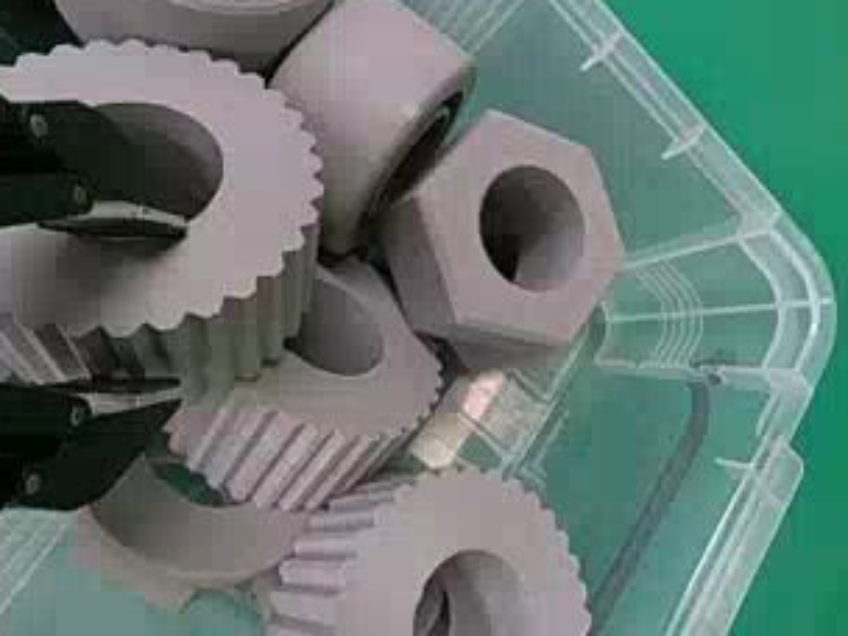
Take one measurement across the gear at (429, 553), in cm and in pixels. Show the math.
Actual span ~ 10.0 cm
Endpoints: (297, 553), (567, 553)
Apparent span = 567 - 297 = 270 px
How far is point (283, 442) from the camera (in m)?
0.196
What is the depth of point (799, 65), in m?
0.468
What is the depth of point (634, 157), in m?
0.249
